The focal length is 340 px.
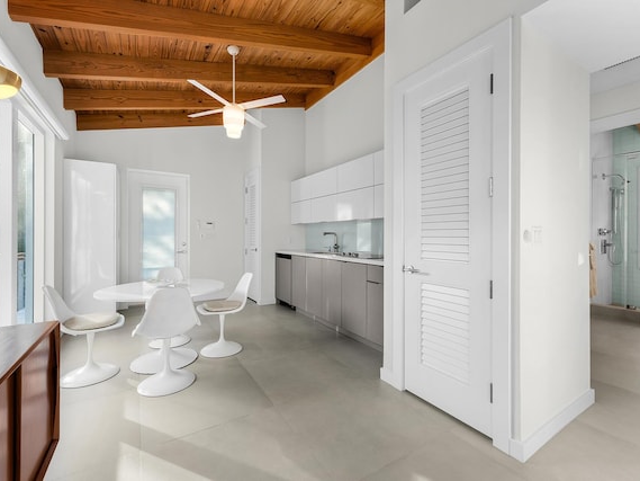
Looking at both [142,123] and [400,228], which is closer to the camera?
[400,228]

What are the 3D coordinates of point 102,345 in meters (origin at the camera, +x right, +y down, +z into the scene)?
(-2.27, 1.09, 3.59)

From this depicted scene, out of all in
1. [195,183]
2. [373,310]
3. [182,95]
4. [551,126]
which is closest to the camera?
[551,126]

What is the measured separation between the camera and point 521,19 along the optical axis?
69.6 inches

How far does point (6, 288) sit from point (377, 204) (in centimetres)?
347

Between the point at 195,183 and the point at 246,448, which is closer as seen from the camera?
the point at 246,448

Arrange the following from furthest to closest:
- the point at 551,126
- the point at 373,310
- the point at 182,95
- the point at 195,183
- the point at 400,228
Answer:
the point at 195,183 → the point at 182,95 → the point at 373,310 → the point at 400,228 → the point at 551,126

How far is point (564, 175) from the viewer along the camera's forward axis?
2.12 m

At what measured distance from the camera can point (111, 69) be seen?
364cm

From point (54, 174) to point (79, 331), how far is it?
221 centimetres

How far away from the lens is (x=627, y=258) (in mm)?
4924

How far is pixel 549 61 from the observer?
199cm

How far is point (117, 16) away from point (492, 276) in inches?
133

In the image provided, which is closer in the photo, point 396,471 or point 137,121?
point 396,471

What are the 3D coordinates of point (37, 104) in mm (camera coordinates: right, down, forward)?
(-2550, -1230, 3094)

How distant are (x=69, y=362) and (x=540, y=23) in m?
4.32

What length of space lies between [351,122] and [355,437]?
3.97 m

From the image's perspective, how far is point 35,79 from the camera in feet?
10.2

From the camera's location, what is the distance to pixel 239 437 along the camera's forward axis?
1976mm

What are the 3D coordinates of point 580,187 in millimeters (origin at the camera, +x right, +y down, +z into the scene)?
(1725, -350, 2284)

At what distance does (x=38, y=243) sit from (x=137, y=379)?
213 cm

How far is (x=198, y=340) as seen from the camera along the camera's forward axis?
377cm

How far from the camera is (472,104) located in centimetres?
201
